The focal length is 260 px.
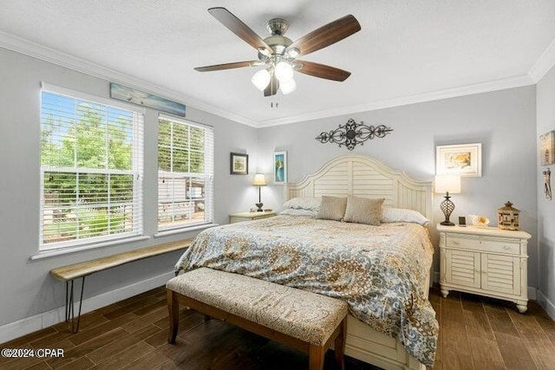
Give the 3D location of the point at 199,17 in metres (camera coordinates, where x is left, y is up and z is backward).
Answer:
(0.57, 1.23, -1.91)

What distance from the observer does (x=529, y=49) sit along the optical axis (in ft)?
7.80

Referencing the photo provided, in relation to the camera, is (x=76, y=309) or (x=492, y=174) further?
(x=492, y=174)

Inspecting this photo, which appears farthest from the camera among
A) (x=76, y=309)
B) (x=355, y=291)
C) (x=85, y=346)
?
(x=76, y=309)

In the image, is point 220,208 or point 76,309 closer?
point 76,309

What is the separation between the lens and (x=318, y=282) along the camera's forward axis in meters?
1.90

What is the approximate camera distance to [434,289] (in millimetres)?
3248

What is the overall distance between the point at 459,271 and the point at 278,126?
346 centimetres

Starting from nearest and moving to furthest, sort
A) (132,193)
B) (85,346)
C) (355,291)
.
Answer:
1. (355,291)
2. (85,346)
3. (132,193)

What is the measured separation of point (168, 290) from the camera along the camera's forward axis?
6.96ft

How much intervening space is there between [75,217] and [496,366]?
3.79 metres

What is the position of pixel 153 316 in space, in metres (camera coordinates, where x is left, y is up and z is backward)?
(1.23, -1.30, -2.58)

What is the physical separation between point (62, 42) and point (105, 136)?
36.4 inches

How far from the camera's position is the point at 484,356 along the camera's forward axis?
1.95m

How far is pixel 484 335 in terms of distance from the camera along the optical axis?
2221mm

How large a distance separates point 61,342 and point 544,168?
4.83 m

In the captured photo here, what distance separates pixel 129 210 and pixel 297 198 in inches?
92.4

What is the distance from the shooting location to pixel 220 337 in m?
2.22

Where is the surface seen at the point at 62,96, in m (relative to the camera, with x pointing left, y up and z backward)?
(2.11, 0.87, -2.55)

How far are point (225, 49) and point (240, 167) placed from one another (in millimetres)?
2478

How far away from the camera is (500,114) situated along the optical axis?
311 cm

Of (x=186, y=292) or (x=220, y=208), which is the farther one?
(x=220, y=208)

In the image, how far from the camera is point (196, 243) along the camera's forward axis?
8.68 ft
